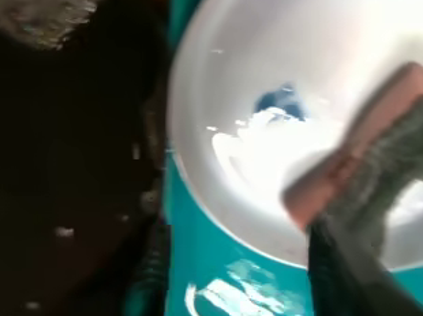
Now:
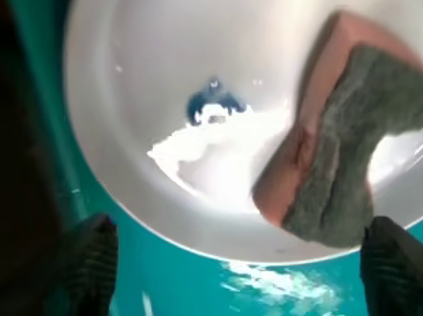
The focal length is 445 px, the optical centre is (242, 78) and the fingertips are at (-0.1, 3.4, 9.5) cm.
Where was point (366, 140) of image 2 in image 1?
[403, 177]
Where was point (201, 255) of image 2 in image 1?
[223, 230]
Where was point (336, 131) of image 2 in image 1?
[380, 161]
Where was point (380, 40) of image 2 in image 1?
out of view
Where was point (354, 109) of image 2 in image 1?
[402, 147]
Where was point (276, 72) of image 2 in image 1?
[341, 97]
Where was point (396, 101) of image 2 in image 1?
out of view
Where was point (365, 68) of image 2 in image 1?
out of view
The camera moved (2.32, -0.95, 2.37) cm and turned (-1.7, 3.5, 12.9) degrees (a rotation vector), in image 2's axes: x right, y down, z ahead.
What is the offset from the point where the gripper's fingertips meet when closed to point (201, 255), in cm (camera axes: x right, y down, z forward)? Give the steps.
Match in image 1: (223, 230)
Lens distortion: small
With the camera's turn undone = (223, 230) rotated by (1.7, -3.5, -12.9) degrees = (229, 219)
Parallax in y = 219 - 255 = -36 px
Pixels from centre = 219 - 78 = 141 px
Depth = (focal length × move down - pixels from centre × move ahead) / parallax = (445 × (-0.95) - 141 × 2.37) / (-36) = (-422.75 - 334.17) / (-36) = -756.92 / (-36) = 21.0 cm
Right of the camera = (x - centre x) × depth / focal length = (201 - 242) × 21.0 / 445 = -1.9 cm
Down from the camera = (y - centre y) × depth / focal length = (255 - 78) × 21.0 / 445 = 8.4 cm
Offset = (right, down, depth) - fingertips = (-1.9, 8.4, 21.0) - (-0.1, 3.4, 9.5) = (-1.8, 5.0, 11.5) cm
Between the fingers? no
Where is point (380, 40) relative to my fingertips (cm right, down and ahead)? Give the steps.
Match in image 1: out of view, so can't triangulate
Depth ≈ 17.3 cm
Right of the camera = (x - centre x) × depth / focal length = (380 - 242) × 17.3 / 445 = 5.4 cm
Down from the camera = (y - centre y) × depth / focal length = (40 - 78) × 17.3 / 445 = -1.5 cm
Offset = (right, down, depth) - fingertips = (5.4, -1.5, 17.3) - (-0.1, 3.4, 9.5) = (5.5, -4.9, 7.8) cm
Between the fingers? no
